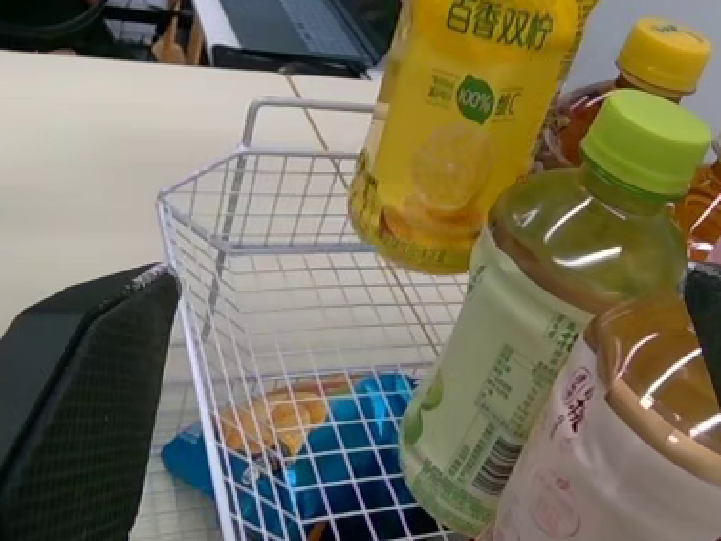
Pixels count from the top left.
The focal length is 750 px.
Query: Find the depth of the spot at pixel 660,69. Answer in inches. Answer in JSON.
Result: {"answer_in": 10.3}
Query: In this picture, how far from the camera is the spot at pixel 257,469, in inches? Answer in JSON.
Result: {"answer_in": 12.4}
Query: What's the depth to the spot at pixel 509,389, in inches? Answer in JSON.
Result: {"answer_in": 8.9}
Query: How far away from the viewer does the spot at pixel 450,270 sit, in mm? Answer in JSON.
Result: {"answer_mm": 280}
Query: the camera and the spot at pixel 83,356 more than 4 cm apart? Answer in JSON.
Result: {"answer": true}
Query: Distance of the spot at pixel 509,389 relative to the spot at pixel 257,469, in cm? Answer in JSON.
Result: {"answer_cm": 13.3}
